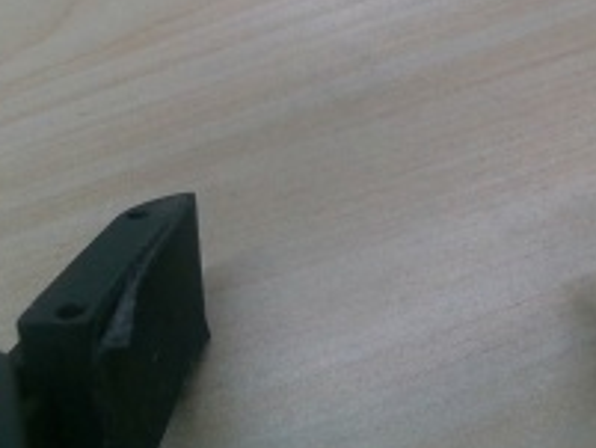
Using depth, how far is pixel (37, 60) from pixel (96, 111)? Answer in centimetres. 2.0 centimetres
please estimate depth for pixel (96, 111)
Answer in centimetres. 13.5 centimetres
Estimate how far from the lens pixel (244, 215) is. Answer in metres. 0.123 metres
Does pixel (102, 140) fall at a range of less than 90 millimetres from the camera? nope
